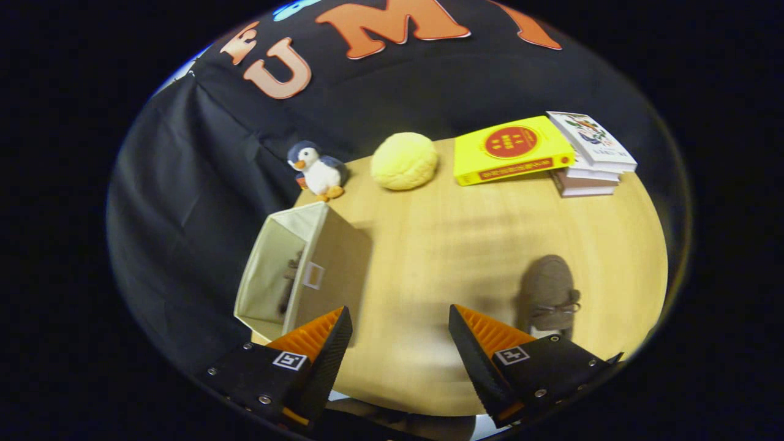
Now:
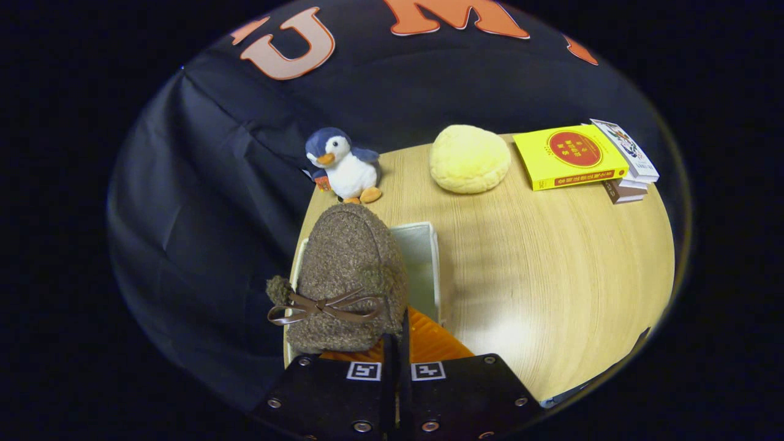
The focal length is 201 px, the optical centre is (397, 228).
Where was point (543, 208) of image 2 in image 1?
[466, 202]
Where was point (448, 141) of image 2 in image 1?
[382, 147]
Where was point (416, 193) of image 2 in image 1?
[366, 191]
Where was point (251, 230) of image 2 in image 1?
[254, 219]
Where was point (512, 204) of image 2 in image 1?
[437, 199]
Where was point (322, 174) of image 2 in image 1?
[301, 175]
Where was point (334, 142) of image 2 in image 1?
[305, 152]
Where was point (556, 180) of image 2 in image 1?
[480, 174]
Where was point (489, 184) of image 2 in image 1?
[411, 180]
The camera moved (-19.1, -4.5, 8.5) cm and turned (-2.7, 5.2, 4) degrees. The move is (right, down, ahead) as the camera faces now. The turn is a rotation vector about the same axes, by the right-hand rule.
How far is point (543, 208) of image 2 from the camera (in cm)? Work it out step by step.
Same point in image 1: (466, 202)
Lens distortion: too large to triangulate
Estimated depth ≈ 32.7 cm
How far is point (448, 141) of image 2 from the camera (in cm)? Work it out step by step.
Same point in image 1: (382, 147)
Lens distortion: too large to triangulate
Estimated depth ≈ 34.7 cm
